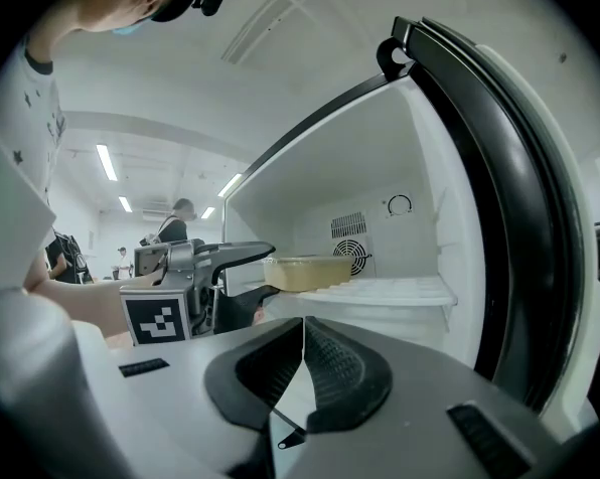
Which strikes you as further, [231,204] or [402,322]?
[231,204]

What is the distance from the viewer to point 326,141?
16.1 centimetres

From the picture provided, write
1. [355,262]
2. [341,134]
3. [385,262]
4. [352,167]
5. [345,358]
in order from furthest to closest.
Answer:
1. [355,262]
2. [385,262]
3. [352,167]
4. [341,134]
5. [345,358]

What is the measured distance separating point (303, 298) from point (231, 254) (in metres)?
0.111

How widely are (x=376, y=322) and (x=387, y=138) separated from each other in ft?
1.067

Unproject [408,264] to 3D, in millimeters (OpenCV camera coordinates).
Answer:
(198, 45, 241)

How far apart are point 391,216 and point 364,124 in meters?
0.191

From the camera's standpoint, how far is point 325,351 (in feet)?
0.247

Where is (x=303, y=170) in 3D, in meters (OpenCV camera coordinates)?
(0.005, -0.104, 0.218)

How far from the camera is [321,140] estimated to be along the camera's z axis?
0.524ft

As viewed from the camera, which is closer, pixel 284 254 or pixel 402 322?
pixel 402 322

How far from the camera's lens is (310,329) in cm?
9.1

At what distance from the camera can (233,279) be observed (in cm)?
30.6

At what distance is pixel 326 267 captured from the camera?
23.9 cm

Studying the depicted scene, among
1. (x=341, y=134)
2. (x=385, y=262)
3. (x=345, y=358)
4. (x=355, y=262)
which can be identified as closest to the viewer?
(x=345, y=358)

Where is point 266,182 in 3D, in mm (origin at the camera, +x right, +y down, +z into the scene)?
(-57, -95, 246)

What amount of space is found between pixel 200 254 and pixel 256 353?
15.9 cm

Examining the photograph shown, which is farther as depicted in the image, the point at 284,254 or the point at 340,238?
the point at 284,254

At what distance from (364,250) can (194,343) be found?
12.18 inches

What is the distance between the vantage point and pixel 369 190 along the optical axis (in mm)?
282

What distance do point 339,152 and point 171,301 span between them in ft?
0.793

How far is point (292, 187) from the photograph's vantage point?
0.266m

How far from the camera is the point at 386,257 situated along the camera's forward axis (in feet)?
0.890
